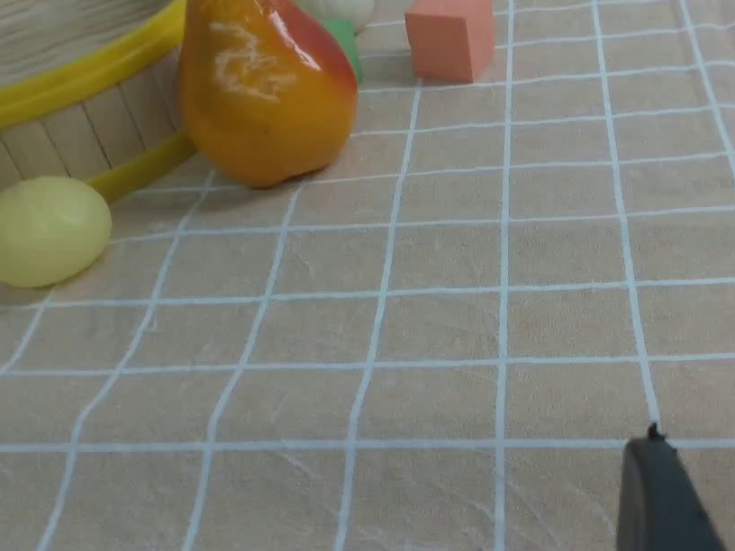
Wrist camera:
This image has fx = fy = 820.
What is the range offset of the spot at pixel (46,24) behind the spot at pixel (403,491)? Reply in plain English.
Measured from the camera, the spot at pixel (46,24) sits behind the spot at pixel (403,491) by 10 inches.
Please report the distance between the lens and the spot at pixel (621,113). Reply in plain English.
From the lens, the spot at pixel (621,113) is about 15 inches away.
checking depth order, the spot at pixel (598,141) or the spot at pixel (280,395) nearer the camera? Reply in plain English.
The nearer to the camera, of the spot at pixel (598,141) and the spot at pixel (280,395), is the spot at pixel (280,395).
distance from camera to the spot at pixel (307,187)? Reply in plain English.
The spot at pixel (307,187) has a depth from the camera of 15 inches.
